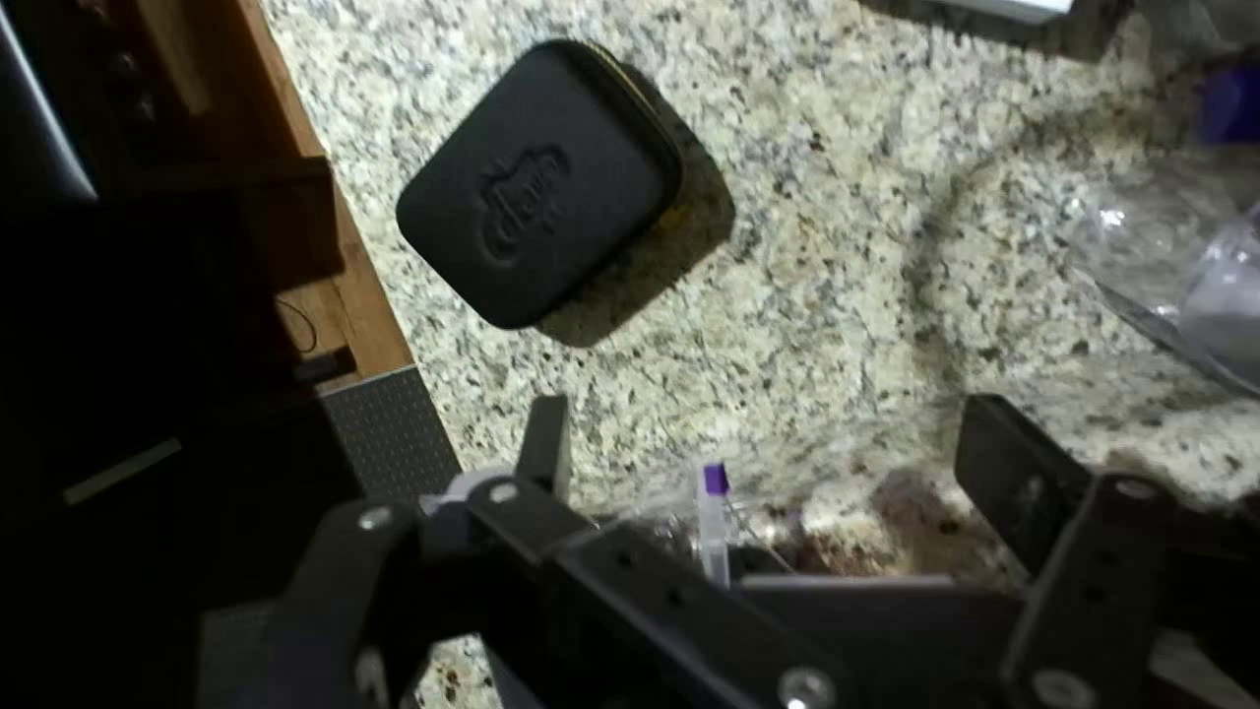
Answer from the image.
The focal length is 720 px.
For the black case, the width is 10.8 cm.
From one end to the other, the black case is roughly 15.3 cm.
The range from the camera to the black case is 39.4 cm.
